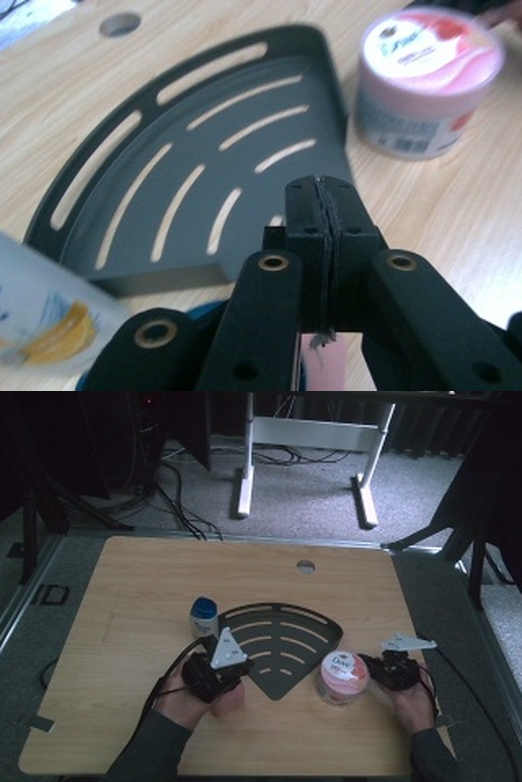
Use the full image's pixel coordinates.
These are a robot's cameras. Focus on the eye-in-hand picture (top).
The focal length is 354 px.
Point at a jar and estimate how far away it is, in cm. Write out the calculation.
Position in the image: (430, 77)
Edges: (362, 46), (473, 112)
Span in pixels = √((473 - 362)² + (112 - 46)²) = 129 px
True span ≈ 8.7 cm
Depth = focal length × true span / span in pixels = 354 × 8.7 / 129 = 23.9 cm
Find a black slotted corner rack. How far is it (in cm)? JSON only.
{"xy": [185, 186], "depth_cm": 28.4}
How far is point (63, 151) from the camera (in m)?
0.313
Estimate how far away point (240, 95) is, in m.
0.333
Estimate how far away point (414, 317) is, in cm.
5.7
